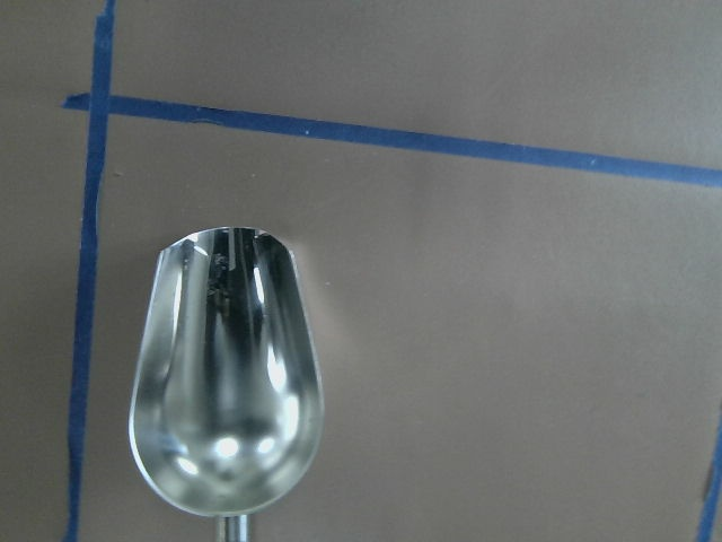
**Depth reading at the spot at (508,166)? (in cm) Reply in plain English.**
The depth is 33 cm.

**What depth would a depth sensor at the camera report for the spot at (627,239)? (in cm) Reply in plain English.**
It's about 33 cm away.

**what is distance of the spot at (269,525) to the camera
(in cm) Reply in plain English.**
34 cm from the camera.

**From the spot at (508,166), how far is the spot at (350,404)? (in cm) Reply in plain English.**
Approximately 18 cm.

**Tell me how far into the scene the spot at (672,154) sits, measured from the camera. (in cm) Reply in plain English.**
33 cm, roughly.

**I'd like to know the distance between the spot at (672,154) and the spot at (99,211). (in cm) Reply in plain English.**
I get 36 cm.

